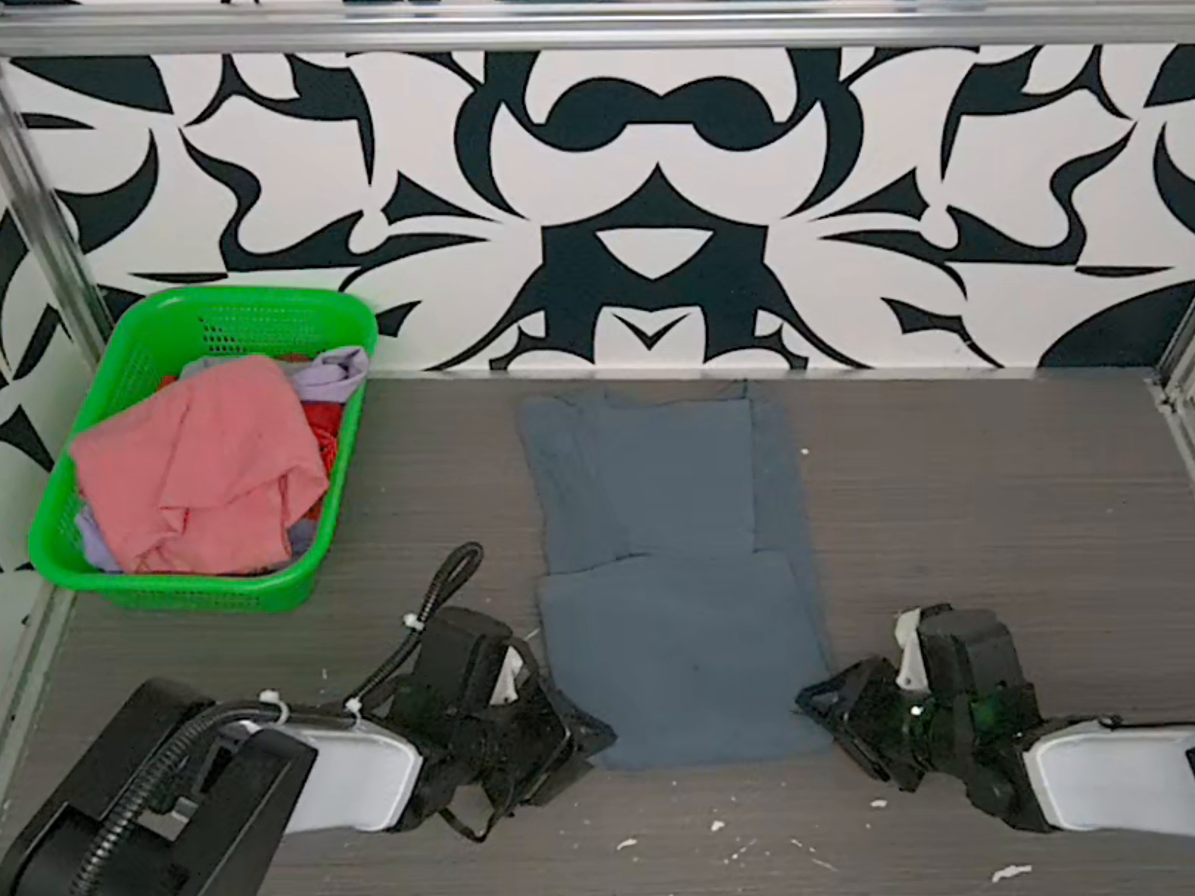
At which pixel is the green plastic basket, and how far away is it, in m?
(162, 330), 1.175 m
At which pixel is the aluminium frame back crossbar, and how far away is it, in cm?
(1046, 9), 97.7 cm
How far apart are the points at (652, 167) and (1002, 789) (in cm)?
65.9
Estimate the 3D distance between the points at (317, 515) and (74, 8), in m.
0.480
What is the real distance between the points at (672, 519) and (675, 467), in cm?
7.5
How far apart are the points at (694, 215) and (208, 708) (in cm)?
75.3
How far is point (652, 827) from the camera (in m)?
0.912
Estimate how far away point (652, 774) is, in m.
0.939
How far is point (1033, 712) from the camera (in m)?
0.777
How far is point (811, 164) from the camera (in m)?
1.081
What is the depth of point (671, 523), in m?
1.095
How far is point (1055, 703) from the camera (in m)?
0.773
